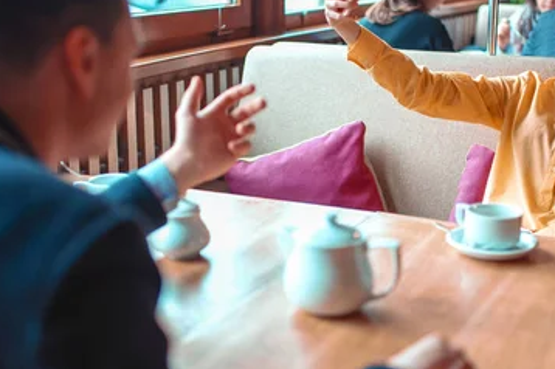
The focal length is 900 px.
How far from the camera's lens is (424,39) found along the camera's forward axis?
11.7 ft

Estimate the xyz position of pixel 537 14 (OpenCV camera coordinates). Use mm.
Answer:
(1284, -839, 4430)

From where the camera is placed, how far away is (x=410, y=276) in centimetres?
138

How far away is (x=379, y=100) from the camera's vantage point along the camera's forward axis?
2567 millimetres

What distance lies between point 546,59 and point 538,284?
1.17 metres

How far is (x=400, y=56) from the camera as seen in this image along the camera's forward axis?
6.69ft

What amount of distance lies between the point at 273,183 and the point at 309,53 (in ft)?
1.47

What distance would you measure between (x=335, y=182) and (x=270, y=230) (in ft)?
2.84

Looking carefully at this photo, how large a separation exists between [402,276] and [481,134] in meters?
1.12

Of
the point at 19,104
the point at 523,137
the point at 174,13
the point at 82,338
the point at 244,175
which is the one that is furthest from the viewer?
the point at 174,13

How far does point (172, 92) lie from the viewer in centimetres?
298

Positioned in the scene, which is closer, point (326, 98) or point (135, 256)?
point (135, 256)

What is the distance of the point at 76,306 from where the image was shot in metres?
0.64

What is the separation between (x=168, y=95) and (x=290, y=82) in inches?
18.3

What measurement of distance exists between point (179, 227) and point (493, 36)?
1.43 meters

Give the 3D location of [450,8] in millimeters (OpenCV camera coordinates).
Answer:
(1134, -1153, 5905)

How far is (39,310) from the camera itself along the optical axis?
24.8 inches

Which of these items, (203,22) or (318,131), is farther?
(203,22)

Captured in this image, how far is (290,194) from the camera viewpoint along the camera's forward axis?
8.16ft

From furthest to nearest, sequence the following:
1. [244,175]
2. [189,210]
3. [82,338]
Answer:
[244,175] → [189,210] → [82,338]

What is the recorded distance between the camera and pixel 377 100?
2.57m

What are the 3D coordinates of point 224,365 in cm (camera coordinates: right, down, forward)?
(-6, 22, 108)
